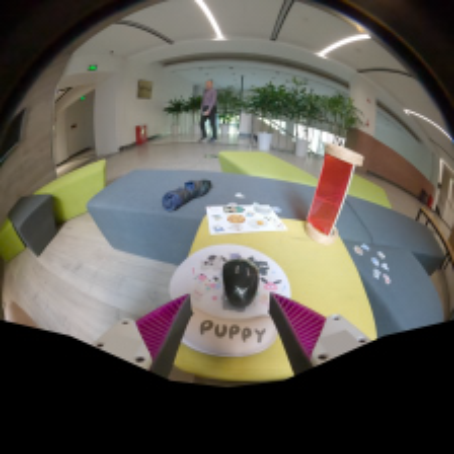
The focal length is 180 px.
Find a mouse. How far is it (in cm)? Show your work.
Pixel: (240, 276)
Edge pixels: (223, 283), (258, 283)
Span in pixels = 258 - 223 = 35 px
Real span ≈ 5.6 cm
Distance from the camera = focal length × real span / span in pixels = 180 × 5.6 / 35 = 28.8 cm
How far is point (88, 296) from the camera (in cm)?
62.8
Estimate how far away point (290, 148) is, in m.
4.363
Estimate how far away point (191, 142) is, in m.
4.269
